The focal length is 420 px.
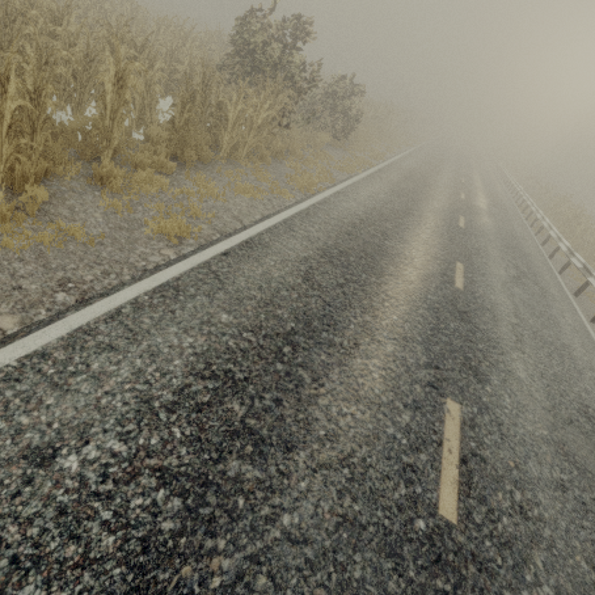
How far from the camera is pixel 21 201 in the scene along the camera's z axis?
5.05 meters

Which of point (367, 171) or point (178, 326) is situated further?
point (367, 171)

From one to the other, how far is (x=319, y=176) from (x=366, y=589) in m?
10.9

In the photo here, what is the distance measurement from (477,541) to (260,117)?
375 inches

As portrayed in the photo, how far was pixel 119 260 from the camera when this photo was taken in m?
4.96

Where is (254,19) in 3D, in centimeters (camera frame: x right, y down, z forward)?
(-131, -835, 1275)

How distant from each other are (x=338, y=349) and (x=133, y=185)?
14.1 ft

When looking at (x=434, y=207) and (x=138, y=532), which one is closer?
(x=138, y=532)

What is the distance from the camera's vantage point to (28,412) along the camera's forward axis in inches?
109

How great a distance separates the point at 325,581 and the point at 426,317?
4749mm

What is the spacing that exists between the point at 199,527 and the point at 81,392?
1339 millimetres

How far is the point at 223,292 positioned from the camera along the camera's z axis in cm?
499

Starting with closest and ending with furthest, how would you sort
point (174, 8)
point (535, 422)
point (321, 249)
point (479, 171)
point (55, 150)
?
point (535, 422) → point (55, 150) → point (321, 249) → point (479, 171) → point (174, 8)

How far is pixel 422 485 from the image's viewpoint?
148 inches

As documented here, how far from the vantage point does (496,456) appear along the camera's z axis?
459cm

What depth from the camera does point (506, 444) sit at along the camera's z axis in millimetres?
4867

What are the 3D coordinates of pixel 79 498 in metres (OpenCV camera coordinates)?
(-1.33, 1.23, 2.44)

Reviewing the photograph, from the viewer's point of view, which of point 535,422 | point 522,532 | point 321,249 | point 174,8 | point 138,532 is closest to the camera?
point 138,532

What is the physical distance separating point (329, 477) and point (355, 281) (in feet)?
12.8

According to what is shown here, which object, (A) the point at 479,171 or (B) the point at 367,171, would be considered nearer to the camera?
(B) the point at 367,171

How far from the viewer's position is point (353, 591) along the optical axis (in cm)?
270

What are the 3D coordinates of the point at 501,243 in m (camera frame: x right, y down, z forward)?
(6.73, -1.79, 14.49)
